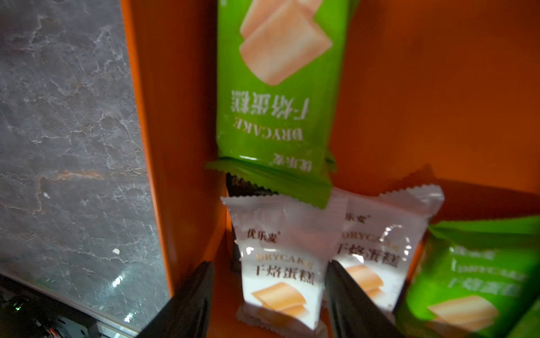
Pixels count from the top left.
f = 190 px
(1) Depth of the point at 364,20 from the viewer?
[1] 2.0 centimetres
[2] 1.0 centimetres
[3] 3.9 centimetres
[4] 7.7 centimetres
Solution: [4]
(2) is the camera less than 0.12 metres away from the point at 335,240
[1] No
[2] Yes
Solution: [2]
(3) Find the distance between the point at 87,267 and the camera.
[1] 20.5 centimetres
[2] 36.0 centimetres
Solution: [1]
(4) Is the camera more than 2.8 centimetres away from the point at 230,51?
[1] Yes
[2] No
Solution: [1]
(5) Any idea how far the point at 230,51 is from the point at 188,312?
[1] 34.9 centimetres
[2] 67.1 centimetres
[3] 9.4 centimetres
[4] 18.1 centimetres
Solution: [3]
